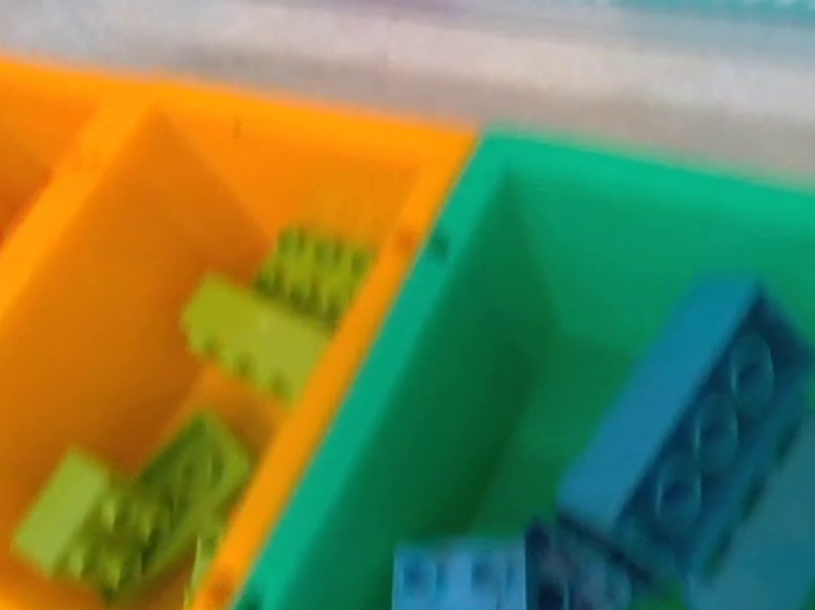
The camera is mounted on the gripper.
Input: Would a 2 inches slot accommodate the blue lego at pixel <696, 431> widthwise? Yes or no?
Output: yes
Input: What is the depth value of the lime green lego at pixel <265, 344> (inches)? A rough figure will do. Digits only.
Output: 9
